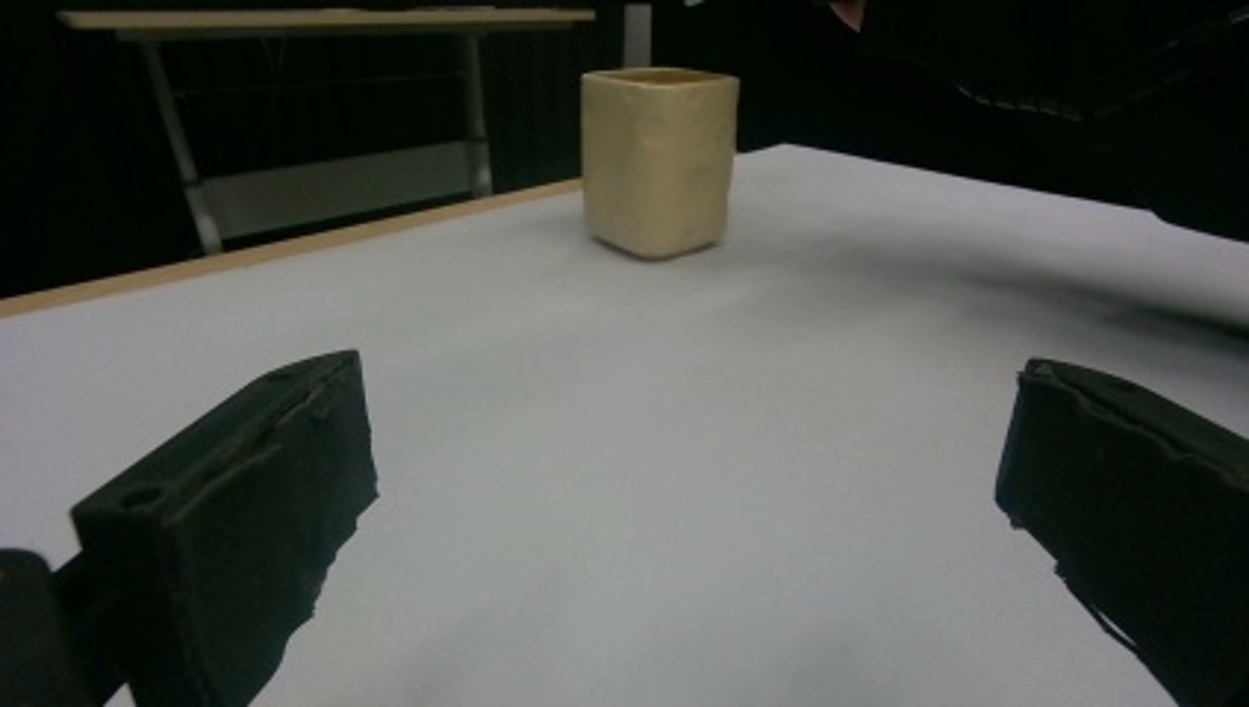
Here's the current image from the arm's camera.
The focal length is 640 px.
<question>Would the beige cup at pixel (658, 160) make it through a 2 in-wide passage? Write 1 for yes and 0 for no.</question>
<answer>0</answer>
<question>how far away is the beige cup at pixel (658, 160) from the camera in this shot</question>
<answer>It's about 396 mm away.</answer>
